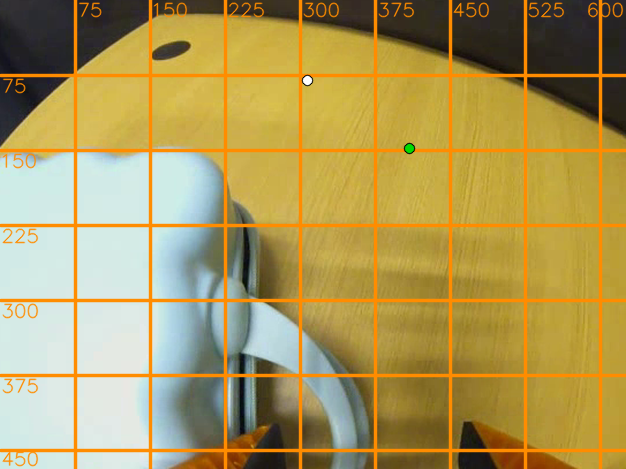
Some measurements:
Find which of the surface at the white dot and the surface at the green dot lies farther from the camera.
surface at the white dot
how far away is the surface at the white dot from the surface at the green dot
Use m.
0.152
